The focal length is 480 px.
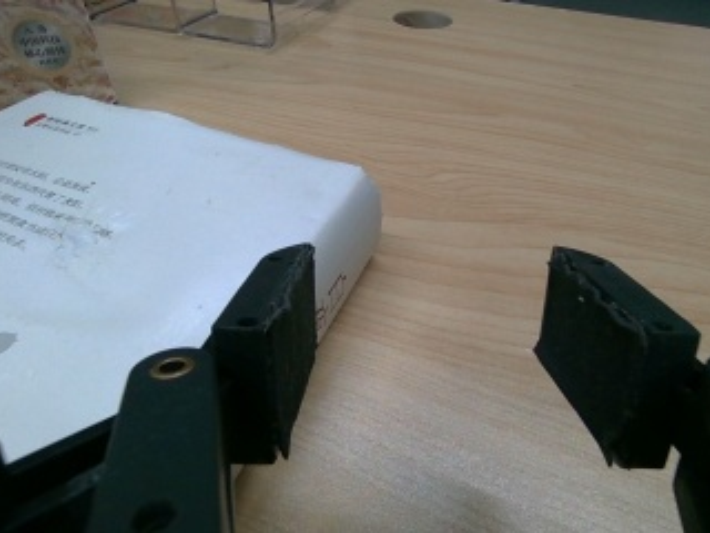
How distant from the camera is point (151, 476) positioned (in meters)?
0.051

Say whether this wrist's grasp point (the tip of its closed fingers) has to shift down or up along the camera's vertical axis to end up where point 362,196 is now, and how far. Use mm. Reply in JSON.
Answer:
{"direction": "up", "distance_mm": 30}

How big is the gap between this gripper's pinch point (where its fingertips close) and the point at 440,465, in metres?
0.051

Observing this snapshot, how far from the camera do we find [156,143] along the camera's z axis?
0.174 meters

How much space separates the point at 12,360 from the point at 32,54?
8.25 inches

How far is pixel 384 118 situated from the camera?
0.272 metres

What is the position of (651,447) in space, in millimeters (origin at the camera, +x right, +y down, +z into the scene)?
(46, 28, 72)

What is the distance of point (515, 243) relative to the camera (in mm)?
194

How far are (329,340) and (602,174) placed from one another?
0.537 feet

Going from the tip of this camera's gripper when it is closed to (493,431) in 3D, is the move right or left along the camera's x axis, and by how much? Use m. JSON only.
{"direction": "right", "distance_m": 0.023}

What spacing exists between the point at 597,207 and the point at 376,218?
110 mm

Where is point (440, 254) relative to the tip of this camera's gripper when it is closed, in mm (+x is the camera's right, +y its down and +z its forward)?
(17, -11, 79)

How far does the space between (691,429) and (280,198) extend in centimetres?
12.0

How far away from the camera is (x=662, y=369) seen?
0.067 meters

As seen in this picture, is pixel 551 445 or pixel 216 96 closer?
pixel 551 445

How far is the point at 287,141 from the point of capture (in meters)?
0.255

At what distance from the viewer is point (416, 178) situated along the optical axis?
228 mm

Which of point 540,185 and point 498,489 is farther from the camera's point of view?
point 540,185

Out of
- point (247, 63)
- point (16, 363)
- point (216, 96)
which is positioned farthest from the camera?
point (247, 63)

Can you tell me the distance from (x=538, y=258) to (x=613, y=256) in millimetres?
31

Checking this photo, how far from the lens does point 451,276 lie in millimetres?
180

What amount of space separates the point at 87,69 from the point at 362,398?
9.58 inches

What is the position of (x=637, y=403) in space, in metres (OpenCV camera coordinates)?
(0.042, 0.020, 0.069)

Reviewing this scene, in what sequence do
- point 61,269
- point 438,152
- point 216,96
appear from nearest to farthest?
point 61,269 < point 438,152 < point 216,96

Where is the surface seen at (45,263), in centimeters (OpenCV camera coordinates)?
(-8.1, -0.1, 13.2)

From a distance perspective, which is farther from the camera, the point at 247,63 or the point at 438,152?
the point at 247,63

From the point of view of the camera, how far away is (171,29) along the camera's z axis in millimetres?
374
